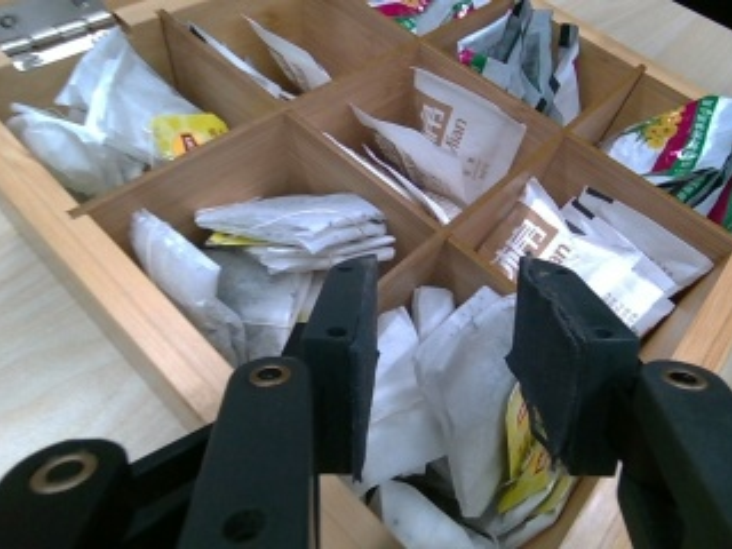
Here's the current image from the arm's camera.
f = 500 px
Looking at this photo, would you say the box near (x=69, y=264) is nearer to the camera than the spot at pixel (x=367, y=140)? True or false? True
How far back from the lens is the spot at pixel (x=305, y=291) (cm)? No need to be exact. ~14 centimeters
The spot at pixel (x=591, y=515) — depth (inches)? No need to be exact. ~4 inches
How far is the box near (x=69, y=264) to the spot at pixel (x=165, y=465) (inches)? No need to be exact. ~3 inches
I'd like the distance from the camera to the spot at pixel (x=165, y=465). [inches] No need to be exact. ~3 inches
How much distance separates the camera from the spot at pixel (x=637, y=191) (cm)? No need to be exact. ~16 centimeters
